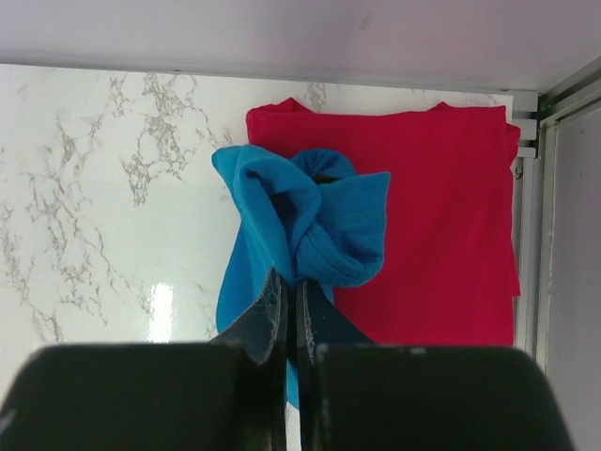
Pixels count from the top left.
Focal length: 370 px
In the actual world, the spot at pixel x=164, y=249 is how far from the spot at pixel x=183, y=222?
A) 6.8cm B) 3.3cm
B
In the actual world, the spot at pixel x=290, y=101 is how far from the spot at pixel x=500, y=149?
A) 20.3cm B) 34.9cm
A
In the actual world, the spot at pixel x=362, y=260 is how far from the spot at pixel x=439, y=224?
A) 6.6cm B) 21.7cm C) 11.9cm
B
Is the gap between the camera and the spot at pixel x=290, y=101 smaller than 70cm?
A) No B) Yes
B
Say the depth of the spot at pixel x=164, y=321.
A) 9.7cm B) 36.3cm C) 18.8cm D) 70.2cm
B
Work out how far the spot at pixel x=183, y=222 is from the camera's viewpoint.
A) 68.2cm B) 36.8cm
B
The spot at pixel x=500, y=149 — depth?
A) 33.7cm B) 69.8cm
A
